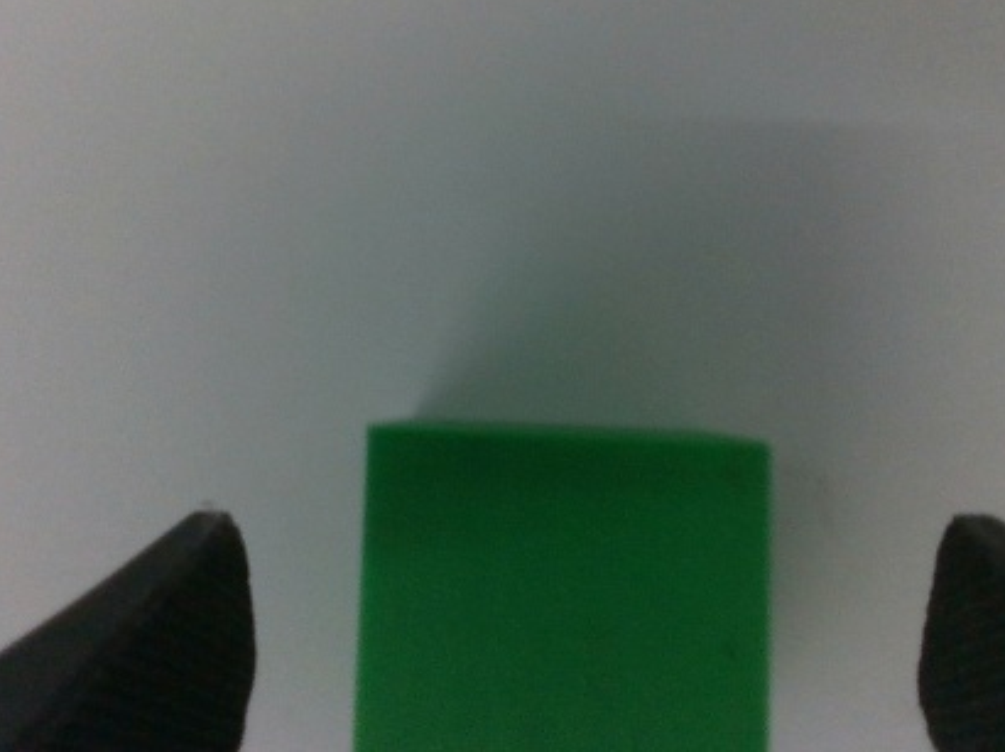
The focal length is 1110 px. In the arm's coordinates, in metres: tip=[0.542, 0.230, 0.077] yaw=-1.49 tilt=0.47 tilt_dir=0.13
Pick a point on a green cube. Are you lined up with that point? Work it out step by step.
Green cube: at (565, 581)
Where the gripper would land: (582, 579)
Error right in the picture ≈ -0.002 m
Error up in the picture ≈ 0.000 m
Picture right, in the arm's axes = (cos(yaw), sin(yaw)) = (cos(-1.49), sin(-1.49)) = (0.081, -0.997)
Picture up, in the arm's axes = (-sin(yaw), cos(yaw)) = (0.997, 0.081)
Move = error right × picture right + error up × picture up = -0.002 × (0.081, -0.997) + 0.000 × (0.997, 0.081) = (0.000, 0.002) m
New position = tip + move = (0.542, 0.230) + (0.000, 0.002) = (0.542, 0.232) m
Length of the move = √(0.000² + 0.002²) = 0.002 m
Lined up (within 0.02 m)? 0.002 < 0.02, so yes
